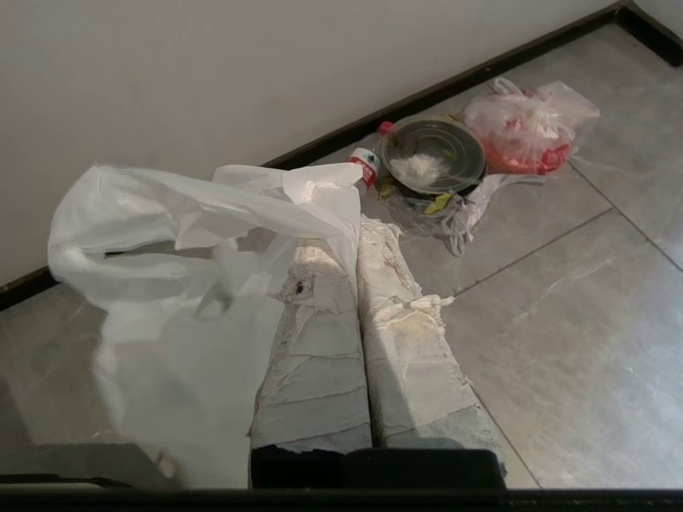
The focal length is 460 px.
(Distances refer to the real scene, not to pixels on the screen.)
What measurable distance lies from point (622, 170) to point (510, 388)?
19.09 inches

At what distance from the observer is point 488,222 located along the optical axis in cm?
82.9

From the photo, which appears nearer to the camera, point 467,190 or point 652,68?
point 467,190

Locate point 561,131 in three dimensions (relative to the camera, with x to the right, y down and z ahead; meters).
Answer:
(0.375, -0.214, 0.811)

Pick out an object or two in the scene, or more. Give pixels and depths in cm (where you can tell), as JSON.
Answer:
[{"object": "trash bag", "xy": [193, 235]}, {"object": "hallway", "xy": [599, 299], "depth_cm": 76.2}]

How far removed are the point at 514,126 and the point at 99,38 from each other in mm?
647

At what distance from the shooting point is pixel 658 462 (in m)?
0.648

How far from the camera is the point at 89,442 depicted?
0.651 metres

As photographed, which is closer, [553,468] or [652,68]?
[553,468]

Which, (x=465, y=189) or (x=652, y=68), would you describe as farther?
(x=652, y=68)

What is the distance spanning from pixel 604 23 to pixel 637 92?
8.19 inches

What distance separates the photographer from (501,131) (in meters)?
0.812

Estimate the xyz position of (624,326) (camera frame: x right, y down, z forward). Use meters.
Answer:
(0.438, 0.109, 0.740)

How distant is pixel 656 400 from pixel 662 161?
0.460 m

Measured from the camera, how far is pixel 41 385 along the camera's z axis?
0.690m

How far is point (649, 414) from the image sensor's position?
2.224ft

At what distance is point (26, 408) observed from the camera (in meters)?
0.673

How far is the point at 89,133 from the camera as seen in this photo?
1.975ft
